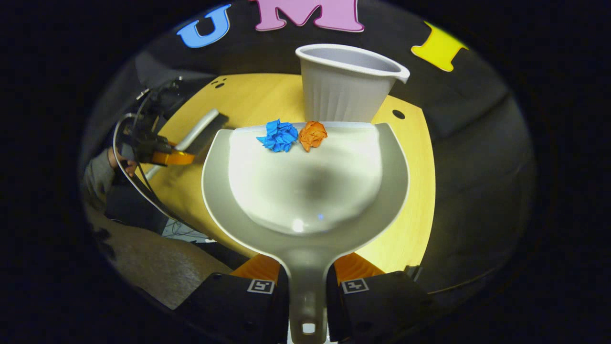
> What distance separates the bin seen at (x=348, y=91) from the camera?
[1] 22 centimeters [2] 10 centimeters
[1] 22 centimeters
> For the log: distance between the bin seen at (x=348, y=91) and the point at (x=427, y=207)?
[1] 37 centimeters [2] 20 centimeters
[1] 37 centimeters
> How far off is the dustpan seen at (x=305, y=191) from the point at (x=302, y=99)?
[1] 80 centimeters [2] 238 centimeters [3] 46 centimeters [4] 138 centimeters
[3] 46 centimeters
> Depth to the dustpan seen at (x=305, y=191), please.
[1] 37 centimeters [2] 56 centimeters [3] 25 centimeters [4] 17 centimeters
[4] 17 centimeters
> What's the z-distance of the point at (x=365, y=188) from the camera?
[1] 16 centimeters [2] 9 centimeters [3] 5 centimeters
[1] 16 centimeters
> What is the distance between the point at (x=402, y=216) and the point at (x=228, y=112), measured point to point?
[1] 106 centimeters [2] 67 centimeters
[2] 67 centimeters
